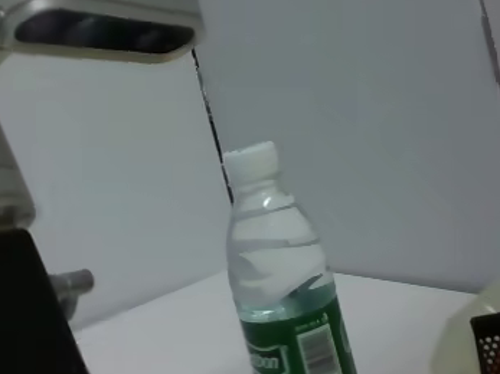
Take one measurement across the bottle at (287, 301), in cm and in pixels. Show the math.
Real size ≈ 5.8 cm
Edge pixels: (238, 315), (335, 288)
Apparent size = √((335 - 238)² + (315 - 288)²) = 101 px
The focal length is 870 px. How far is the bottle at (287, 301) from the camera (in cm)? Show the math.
Distance = focal length · real size / apparent size = 870 · 5.8 / 101 = 50.0 cm
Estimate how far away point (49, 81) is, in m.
0.885
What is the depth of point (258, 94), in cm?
87.8
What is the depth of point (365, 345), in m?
0.645
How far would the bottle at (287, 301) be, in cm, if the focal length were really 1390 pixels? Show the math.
Distance = focal length · real size / apparent size = 1390 · 5.8 / 101 = 79.8 cm
